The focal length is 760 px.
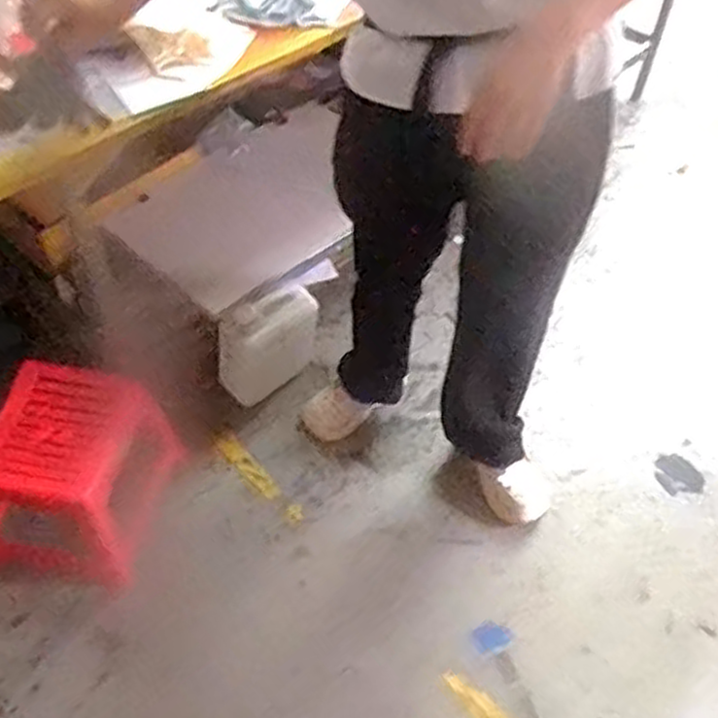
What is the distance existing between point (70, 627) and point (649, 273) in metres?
1.59

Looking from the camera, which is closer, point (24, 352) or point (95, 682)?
point (95, 682)

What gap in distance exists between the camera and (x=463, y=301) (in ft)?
4.03

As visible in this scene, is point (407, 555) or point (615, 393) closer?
point (407, 555)

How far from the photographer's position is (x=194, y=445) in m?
1.55

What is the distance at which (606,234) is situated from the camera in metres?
2.04

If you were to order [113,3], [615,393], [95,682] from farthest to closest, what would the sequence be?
[615,393] → [95,682] → [113,3]

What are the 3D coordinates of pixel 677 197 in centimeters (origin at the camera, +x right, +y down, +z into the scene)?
(86.1, -43.3, 214.4)

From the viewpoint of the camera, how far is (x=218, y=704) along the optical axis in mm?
1282

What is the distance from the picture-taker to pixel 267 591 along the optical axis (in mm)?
1416

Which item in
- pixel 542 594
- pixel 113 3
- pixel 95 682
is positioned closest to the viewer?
pixel 113 3

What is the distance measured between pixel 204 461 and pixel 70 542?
0.30 m

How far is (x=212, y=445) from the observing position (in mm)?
1564

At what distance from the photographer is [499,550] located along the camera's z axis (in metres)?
1.48

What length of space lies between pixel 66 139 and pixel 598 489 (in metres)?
1.16

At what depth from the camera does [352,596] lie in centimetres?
142.0

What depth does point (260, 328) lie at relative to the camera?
153.1cm

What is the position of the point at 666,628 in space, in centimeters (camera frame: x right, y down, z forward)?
(55.4, 48.9, 139.4)

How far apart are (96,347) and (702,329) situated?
1410 millimetres

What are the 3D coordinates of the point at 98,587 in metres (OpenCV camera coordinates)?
(-0.485, 0.426, 1.377)

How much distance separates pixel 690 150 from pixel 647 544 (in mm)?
1284

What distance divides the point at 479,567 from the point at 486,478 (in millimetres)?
176

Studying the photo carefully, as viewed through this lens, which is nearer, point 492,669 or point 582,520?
point 492,669
